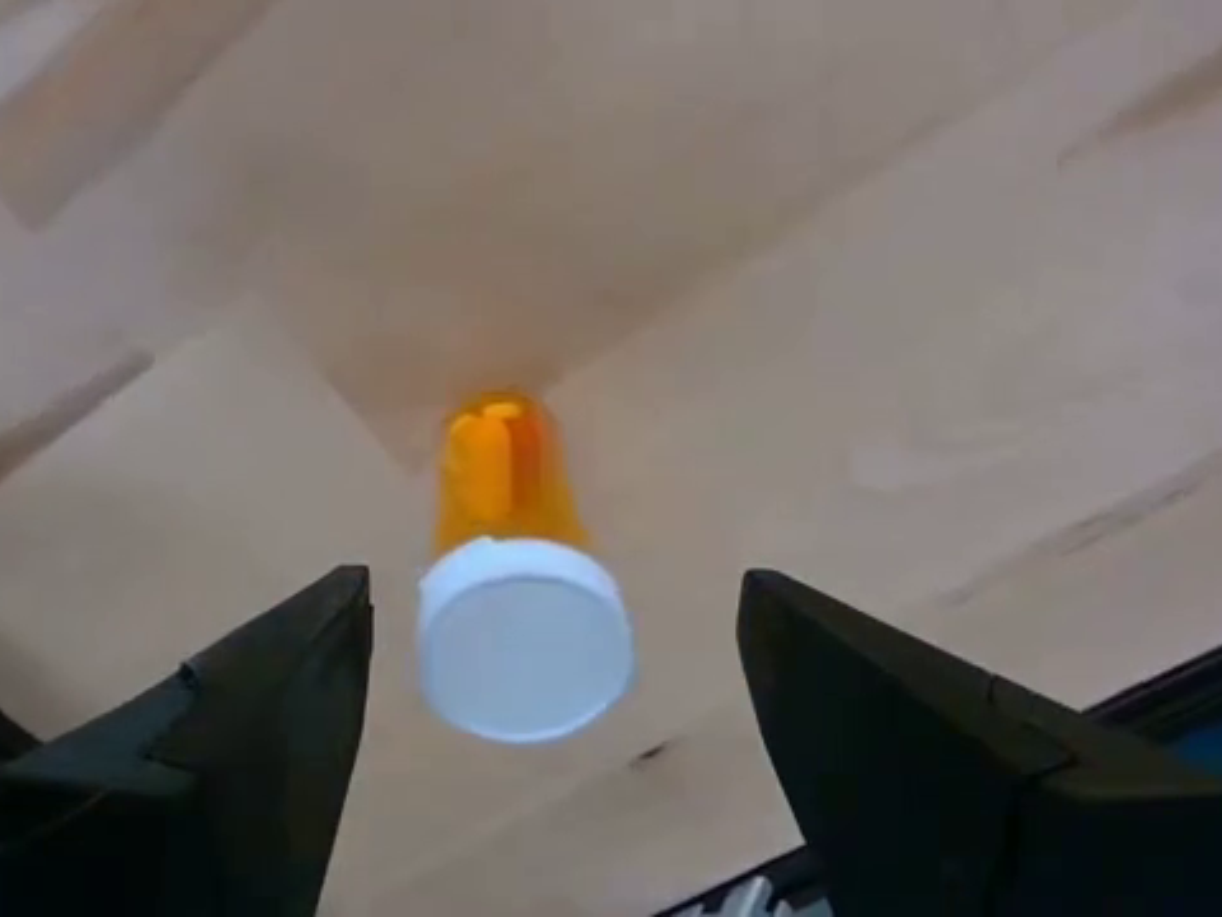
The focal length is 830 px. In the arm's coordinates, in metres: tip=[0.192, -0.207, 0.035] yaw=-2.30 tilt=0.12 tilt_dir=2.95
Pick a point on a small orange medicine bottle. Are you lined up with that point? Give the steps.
Small orange medicine bottle: pixel (510, 551)
Spot straight below the gripper: (572, 609)
Error right in the picture ≈ -0.009 m
Error up in the picture ≈ 0.010 m
Picture right, in the arm's axes = (cos(yaw), sin(yaw)) = (cos(-2.30), sin(-2.30)) = (-0.666, -0.746)
Picture up, in the arm's axes = (-sin(yaw), cos(yaw)) = (0.746, -0.666)
Move = error right × picture right + error up × picture up = -0.009 × (-0.666, -0.746) + 0.010 × (0.746, -0.666) = (0.013, 0.000) m
Target = tip + move = (0.192, -0.207) + (0.013, 0.000) = (0.205, -0.207) m
Distance to move = √(0.013² + 0.000²) = 0.013 m
Lined up (within 0.02 m)? 0.013 < 0.02, so yes
